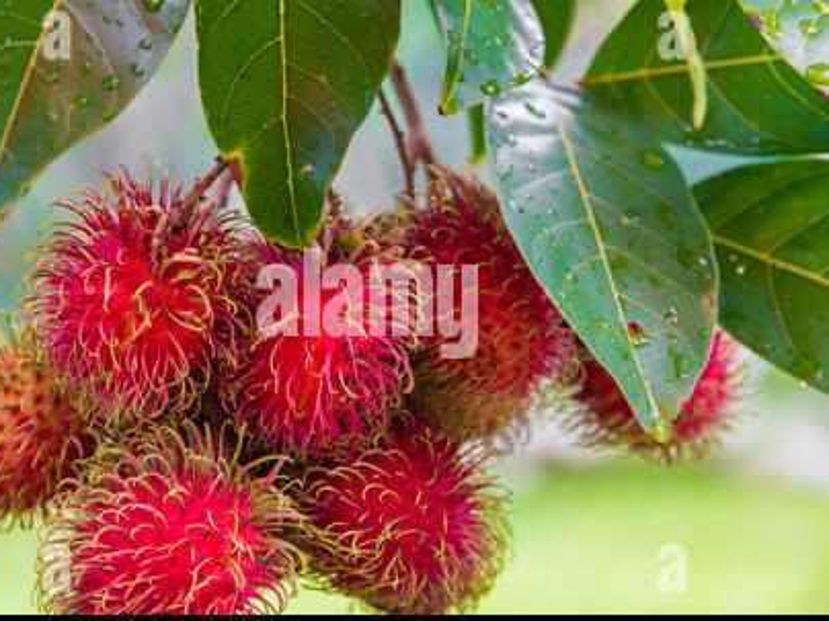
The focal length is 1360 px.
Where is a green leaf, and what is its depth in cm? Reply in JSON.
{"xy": [610, 238], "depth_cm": 30.4}
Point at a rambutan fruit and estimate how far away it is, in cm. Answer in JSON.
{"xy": [169, 533], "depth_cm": 29.3}
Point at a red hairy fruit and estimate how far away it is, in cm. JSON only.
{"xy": [501, 314], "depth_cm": 32.2}
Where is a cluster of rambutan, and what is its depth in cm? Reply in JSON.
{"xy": [263, 406], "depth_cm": 29.8}
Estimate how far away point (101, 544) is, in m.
0.293
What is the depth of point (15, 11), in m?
0.268
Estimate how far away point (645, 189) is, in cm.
31.9
